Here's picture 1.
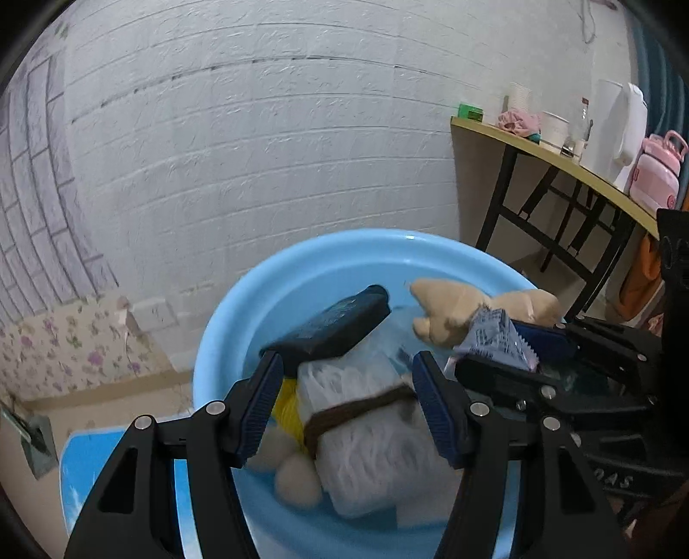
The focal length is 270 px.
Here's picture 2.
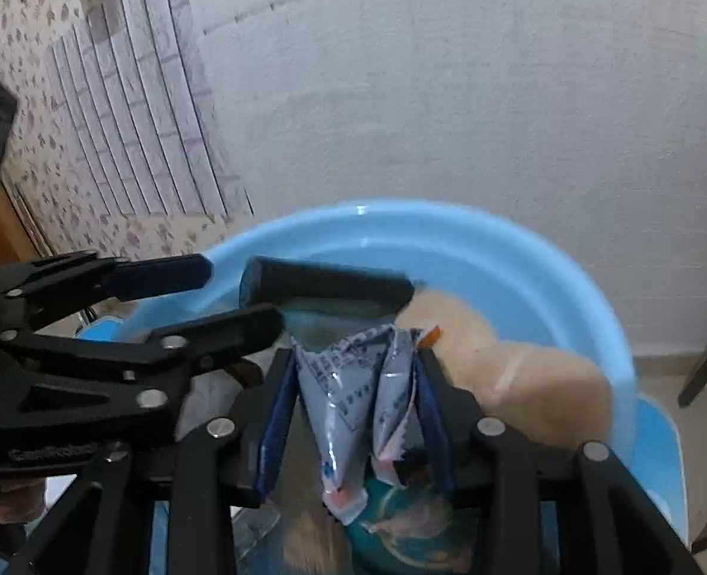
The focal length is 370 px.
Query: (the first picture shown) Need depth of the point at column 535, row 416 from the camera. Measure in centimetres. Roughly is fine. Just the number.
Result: 7
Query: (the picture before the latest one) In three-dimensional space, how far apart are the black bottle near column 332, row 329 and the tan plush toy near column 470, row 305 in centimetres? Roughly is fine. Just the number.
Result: 9
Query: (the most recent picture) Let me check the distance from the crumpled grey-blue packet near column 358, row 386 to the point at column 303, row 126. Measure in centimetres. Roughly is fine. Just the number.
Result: 57
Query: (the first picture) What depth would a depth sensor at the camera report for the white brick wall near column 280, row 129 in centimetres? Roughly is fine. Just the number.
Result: 43
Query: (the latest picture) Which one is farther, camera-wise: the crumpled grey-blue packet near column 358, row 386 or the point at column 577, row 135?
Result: point at column 577, row 135
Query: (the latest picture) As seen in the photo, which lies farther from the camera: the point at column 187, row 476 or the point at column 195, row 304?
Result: point at column 195, row 304
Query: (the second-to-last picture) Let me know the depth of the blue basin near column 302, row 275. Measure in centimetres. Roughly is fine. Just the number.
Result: 21
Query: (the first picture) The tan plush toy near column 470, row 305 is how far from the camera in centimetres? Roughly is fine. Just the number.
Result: 16
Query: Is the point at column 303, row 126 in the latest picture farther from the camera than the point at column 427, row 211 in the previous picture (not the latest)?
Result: no
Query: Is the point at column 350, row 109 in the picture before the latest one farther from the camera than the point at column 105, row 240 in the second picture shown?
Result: no
